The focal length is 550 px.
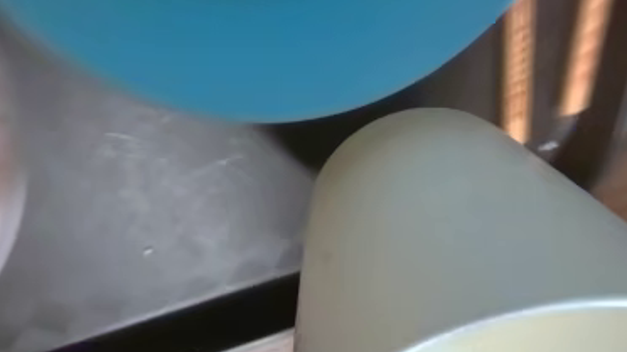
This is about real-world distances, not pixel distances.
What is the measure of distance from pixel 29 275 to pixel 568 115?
184 millimetres

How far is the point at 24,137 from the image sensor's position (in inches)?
5.30

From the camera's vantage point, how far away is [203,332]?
0.18 meters

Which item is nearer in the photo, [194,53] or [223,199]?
[194,53]

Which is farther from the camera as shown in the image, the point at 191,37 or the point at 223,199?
the point at 223,199

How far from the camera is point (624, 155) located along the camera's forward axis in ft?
0.75

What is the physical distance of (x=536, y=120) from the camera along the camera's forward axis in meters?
0.20

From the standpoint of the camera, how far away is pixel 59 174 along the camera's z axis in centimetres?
14.3

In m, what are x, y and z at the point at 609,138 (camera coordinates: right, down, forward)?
(0.102, -0.012, 0.197)

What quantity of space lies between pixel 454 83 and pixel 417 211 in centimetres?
8.8

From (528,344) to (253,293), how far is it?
94 millimetres

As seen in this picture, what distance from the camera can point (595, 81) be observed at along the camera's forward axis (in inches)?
7.50

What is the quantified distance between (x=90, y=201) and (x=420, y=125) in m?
0.09

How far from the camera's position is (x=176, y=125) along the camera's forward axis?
149 millimetres

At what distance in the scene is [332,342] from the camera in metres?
0.08

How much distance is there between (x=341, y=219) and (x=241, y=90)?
34 millimetres

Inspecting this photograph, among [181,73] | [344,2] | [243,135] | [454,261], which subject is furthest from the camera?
[243,135]

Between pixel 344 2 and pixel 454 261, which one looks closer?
pixel 454 261

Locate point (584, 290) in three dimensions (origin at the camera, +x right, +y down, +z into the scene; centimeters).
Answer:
(3.4, 1.4, 6.9)

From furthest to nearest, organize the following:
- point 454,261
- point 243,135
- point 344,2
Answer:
point 243,135 → point 344,2 → point 454,261

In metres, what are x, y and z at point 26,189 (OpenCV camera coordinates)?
(-0.076, 0.004, 0.141)

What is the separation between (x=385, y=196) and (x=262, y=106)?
0.101ft

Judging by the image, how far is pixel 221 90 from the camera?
10.2cm
